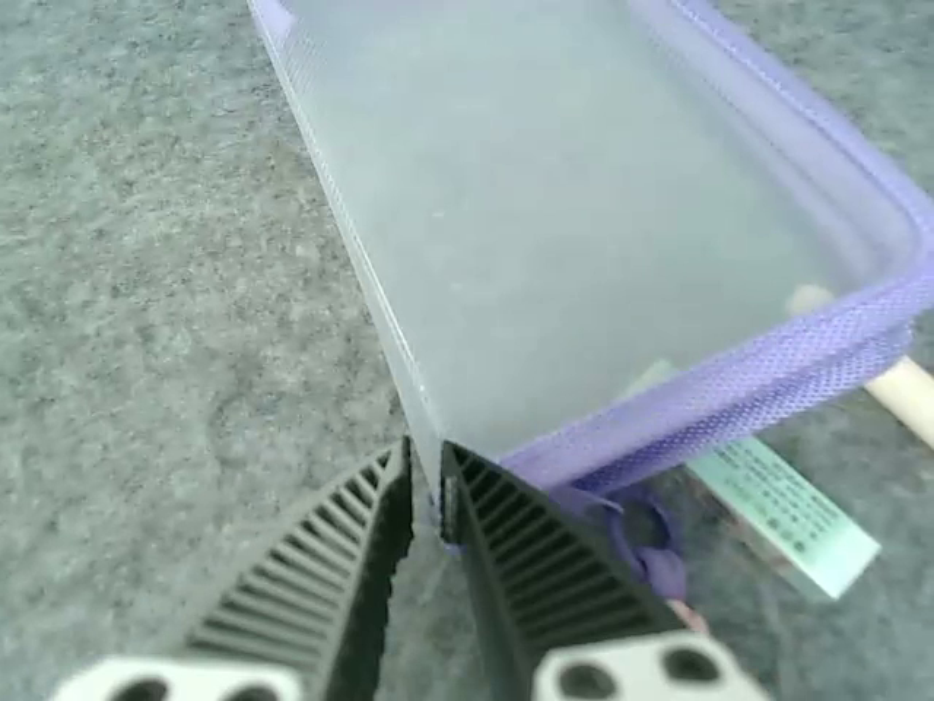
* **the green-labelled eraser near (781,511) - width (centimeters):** 2
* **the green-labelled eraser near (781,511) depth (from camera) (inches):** 6
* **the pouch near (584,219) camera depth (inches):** 8
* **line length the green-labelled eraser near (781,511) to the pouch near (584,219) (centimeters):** 10
